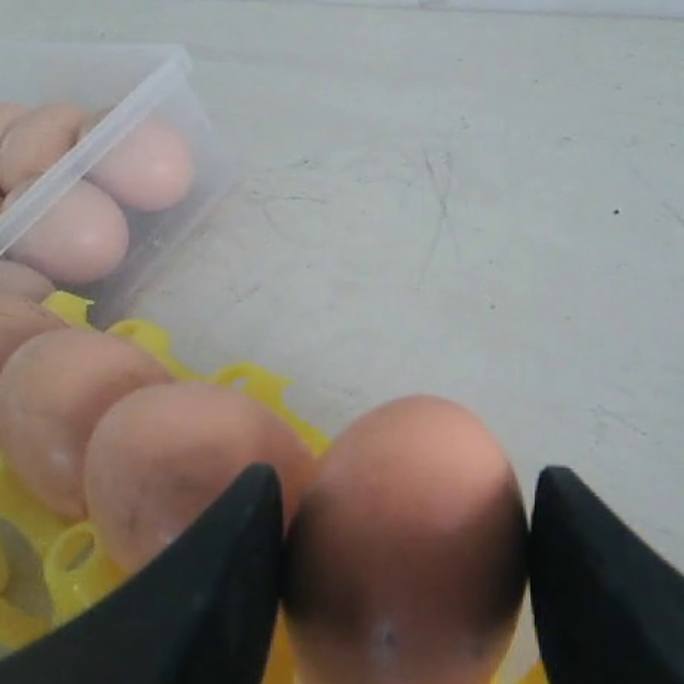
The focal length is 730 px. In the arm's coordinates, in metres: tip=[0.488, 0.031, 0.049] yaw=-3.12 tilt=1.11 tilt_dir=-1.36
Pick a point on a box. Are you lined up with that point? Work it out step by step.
Box: pixel (141, 65)
Going straight down, the gripper lands at: (409, 518)
Offset right in the image ≈ -0.118 m
Offset up in the image ≈ 0.219 m
Image right, in the arm's axes = (cos(yaw), sin(yaw)) = (cos(-3.12), sin(-3.12)) = (-1.000, -0.022)
Image up, in the arm's axes = (-sin(yaw), cos(yaw)) = (0.022, -1.000)
Move = offset right * image right + offset up * image up = -0.118 * (-1.000, -0.022) + 0.219 * (0.022, -1.000) = (0.123, -0.216) m
Goal = tip + move = (0.488, 0.031) + (0.123, -0.216) = (0.611, -0.185) m
Distance to move = sqrt(0.123^2 + (-0.216)^2) = 0.249 m
Lined up (within 0.02 m)? 0.249 >= 0.02, so no
